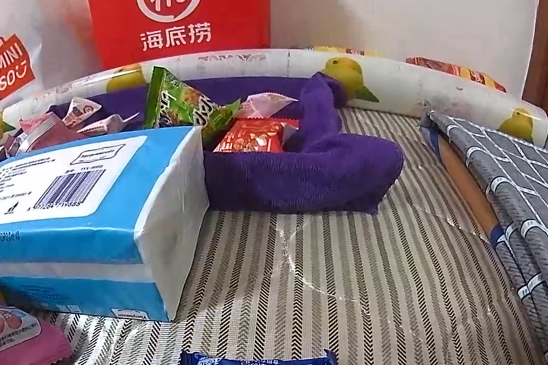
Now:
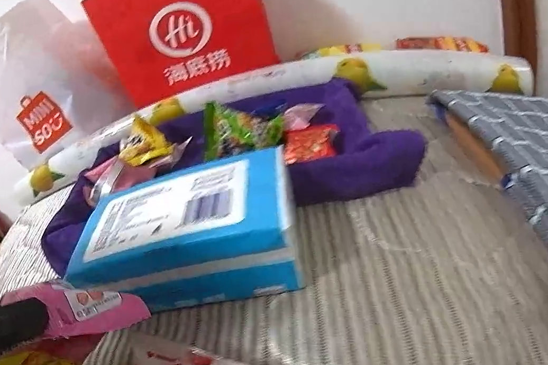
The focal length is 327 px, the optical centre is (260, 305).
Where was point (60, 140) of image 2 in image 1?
[20, 90]
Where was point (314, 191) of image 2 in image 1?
[239, 193]
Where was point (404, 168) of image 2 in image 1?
[366, 187]
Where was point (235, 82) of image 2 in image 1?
[208, 58]
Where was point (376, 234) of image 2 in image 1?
[301, 266]
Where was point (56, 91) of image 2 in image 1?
[29, 36]
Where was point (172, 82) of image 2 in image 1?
[147, 48]
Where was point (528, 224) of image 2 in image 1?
[513, 295]
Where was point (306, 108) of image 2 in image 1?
[274, 99]
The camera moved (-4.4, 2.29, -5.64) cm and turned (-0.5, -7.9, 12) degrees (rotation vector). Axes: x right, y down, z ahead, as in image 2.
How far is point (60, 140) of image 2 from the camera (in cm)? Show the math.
Same point in image 1: (20, 90)
Lens distortion: too large to triangulate
Estimated depth: about 40.4 cm
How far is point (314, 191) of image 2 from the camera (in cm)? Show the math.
Same point in image 1: (239, 193)
Lens distortion: too large to triangulate
Estimated depth: about 24.0 cm
